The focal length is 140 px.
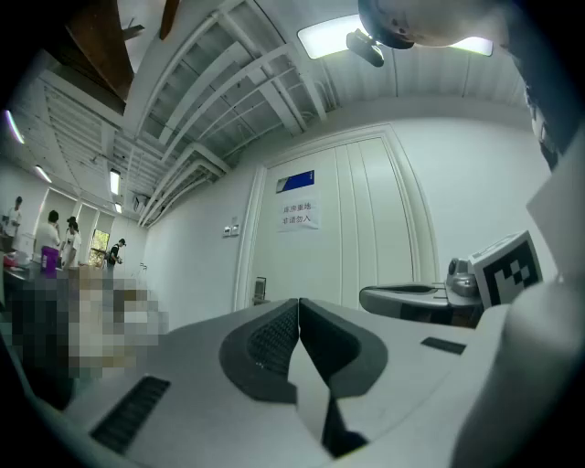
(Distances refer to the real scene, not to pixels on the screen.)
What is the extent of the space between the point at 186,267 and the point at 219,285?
2.531 ft

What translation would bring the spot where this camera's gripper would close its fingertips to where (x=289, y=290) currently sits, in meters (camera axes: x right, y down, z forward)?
(-0.036, 0.253, 0.594)

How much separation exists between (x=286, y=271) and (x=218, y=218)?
3.063 ft

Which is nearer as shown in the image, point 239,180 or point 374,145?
point 374,145

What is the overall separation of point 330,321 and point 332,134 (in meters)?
1.120

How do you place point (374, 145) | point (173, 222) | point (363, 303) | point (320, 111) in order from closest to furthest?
point (363, 303), point (374, 145), point (320, 111), point (173, 222)

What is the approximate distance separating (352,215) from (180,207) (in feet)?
8.956

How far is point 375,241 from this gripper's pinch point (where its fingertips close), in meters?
0.589

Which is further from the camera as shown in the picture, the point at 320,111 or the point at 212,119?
the point at 212,119

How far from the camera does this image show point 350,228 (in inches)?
25.58

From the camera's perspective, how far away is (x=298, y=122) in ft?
3.162

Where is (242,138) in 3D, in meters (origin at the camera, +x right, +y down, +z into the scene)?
(-0.582, -1.062, 1.326)

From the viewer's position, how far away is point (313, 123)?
1026mm

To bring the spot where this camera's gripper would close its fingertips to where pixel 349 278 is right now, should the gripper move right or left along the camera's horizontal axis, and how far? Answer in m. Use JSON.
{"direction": "right", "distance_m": 0.241}

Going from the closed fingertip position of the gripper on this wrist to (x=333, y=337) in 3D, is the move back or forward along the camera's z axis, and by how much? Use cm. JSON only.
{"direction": "back", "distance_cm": 4.4}

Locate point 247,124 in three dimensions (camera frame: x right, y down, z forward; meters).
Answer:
(-0.491, -1.125, 1.183)

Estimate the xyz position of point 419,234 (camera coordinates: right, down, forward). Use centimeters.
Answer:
(54.3, 0.8, 48.3)

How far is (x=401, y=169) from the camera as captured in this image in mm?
584

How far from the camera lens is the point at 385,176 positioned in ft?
2.062

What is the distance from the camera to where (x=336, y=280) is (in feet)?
1.999

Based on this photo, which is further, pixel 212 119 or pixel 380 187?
pixel 212 119

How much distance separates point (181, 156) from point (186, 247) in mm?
1054

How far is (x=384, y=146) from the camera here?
0.669 meters

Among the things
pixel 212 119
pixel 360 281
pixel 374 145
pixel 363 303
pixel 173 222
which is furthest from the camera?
pixel 173 222

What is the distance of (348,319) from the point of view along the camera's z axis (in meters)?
0.070

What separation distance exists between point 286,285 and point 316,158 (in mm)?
840

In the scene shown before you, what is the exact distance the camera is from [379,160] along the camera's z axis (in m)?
0.664
